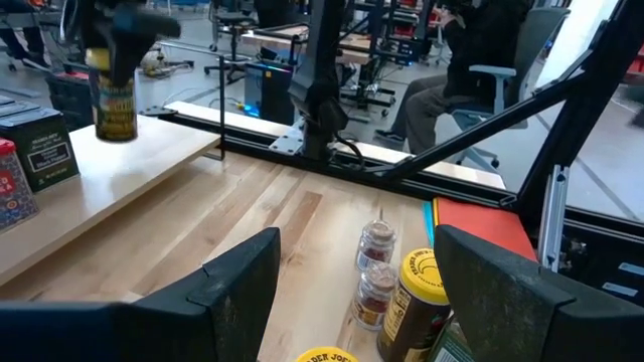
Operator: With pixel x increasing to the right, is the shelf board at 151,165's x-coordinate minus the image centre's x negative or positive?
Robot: negative
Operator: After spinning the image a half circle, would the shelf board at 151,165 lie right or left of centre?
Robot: right
